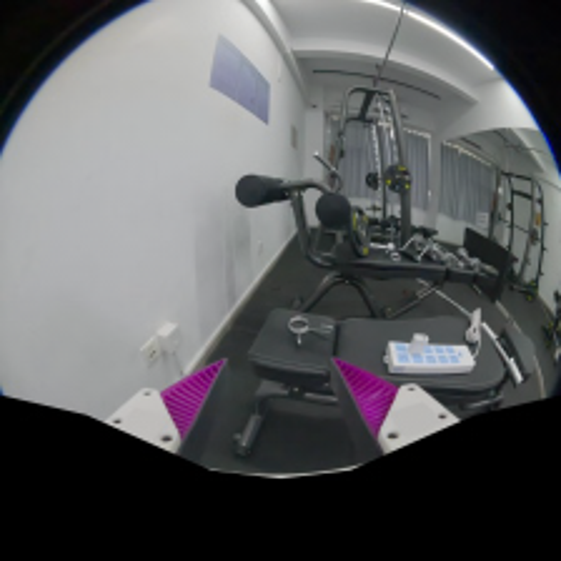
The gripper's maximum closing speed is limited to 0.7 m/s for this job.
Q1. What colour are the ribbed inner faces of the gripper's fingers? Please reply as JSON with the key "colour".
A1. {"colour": "magenta"}

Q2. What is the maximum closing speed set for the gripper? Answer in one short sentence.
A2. The gripper's maximum closing speed is 0.7 m/s.

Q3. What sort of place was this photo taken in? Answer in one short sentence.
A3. It was taken in an indoor gym with weight-training equipment.

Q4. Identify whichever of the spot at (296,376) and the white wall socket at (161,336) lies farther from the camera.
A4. white wall socket

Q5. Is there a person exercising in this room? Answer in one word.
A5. No

